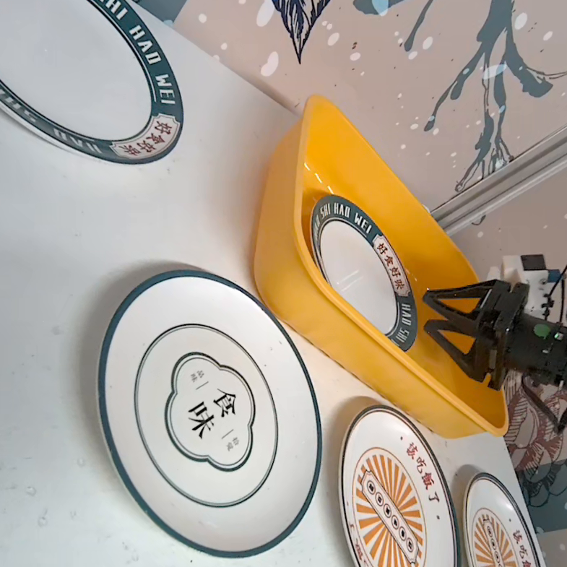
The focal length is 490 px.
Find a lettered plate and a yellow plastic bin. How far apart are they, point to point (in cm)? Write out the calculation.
Lettered plate: pixel (207, 400), depth ≈ 33.1 cm
Yellow plastic bin: pixel (323, 162), depth ≈ 54.5 cm
Difference in the image plane ≈ 23.5 cm
Depth difference = 54.5 - 33.1 = 21.4 cm
Straight-line distance = sqrt(difference in the image plane^2 + depth difference^2) = sqrt(23.5^2 + 21.4^2) = 31.8 cm
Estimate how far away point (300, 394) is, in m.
0.39
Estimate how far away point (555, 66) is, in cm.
65.1
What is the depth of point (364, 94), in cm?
62.6
